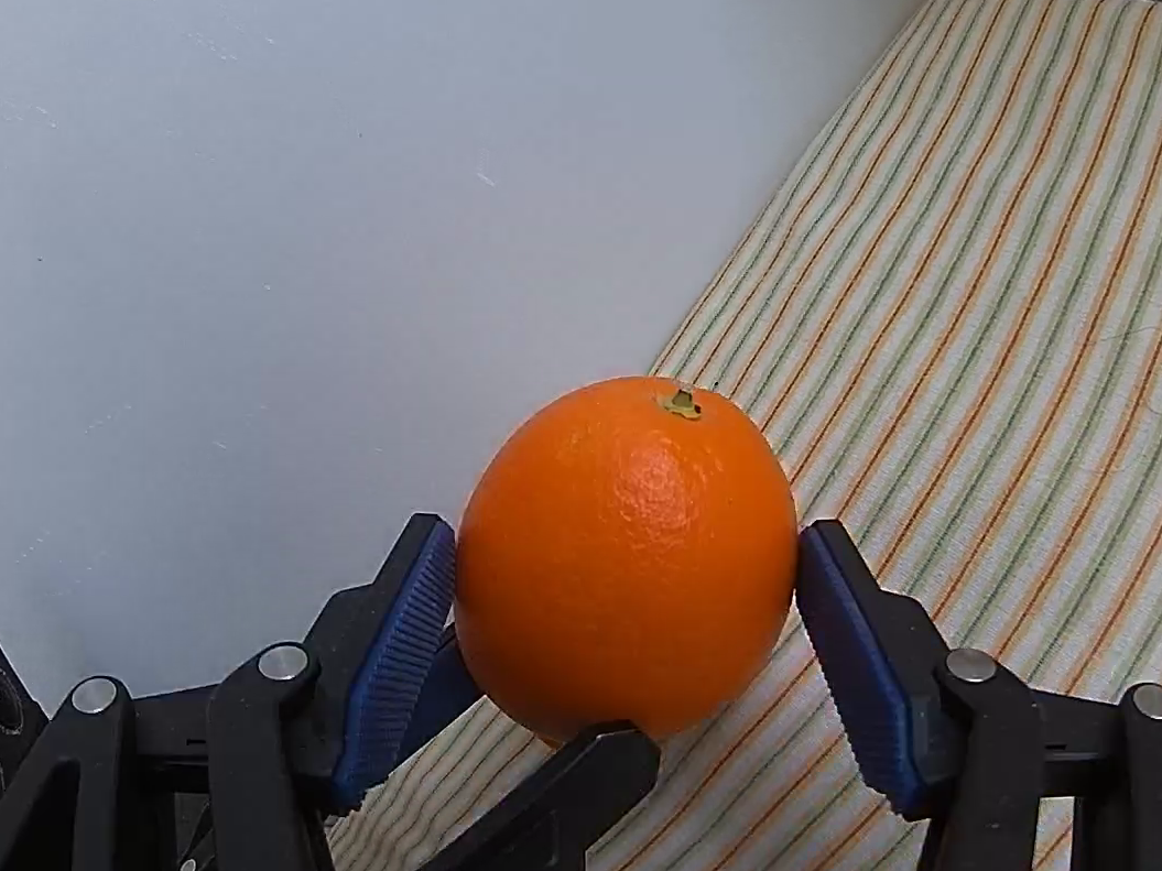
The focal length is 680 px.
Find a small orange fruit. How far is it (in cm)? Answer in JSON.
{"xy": [628, 534], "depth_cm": 10.0}
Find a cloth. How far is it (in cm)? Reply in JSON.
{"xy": [1013, 311], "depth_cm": 20.6}
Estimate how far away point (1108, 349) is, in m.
0.176
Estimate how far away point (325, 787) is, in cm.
5.6
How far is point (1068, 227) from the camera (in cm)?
20.5
